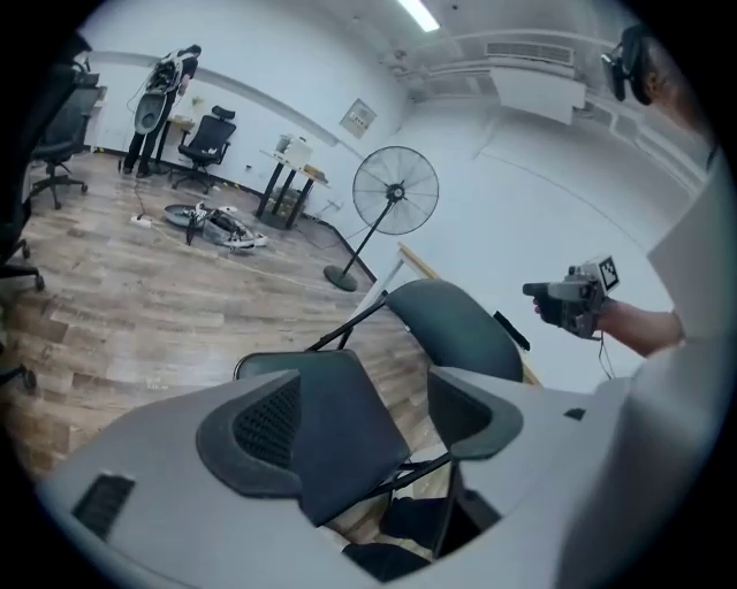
- the pedestal fan at column 396, row 190 depth: 1.39m.
- farther of the spot at column 293, row 278 and the spot at column 363, row 293: The spot at column 363, row 293.
- farther one between the spot at column 258, row 184 and the spot at column 420, row 162: The spot at column 258, row 184.
- straight-line distance the spot at column 293, row 278 to the pedestal fan at column 396, row 190: 1.19m.
